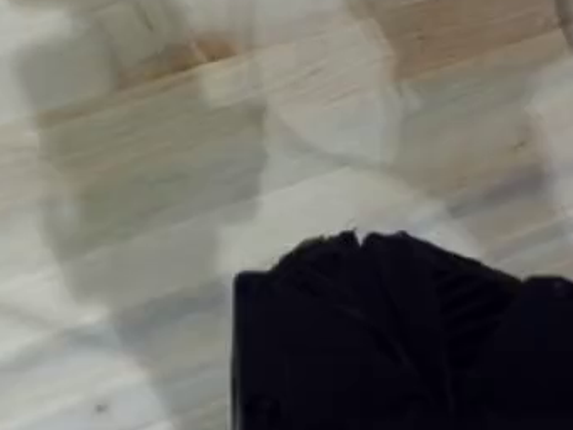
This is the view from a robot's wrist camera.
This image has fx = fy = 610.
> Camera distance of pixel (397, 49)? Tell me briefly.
Looks like 41.0 centimeters.
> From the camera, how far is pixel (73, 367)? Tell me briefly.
I'd say 39.1 centimeters.
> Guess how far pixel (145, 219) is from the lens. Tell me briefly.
About 38.0 centimeters from the camera.
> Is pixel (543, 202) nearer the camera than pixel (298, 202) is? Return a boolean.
False
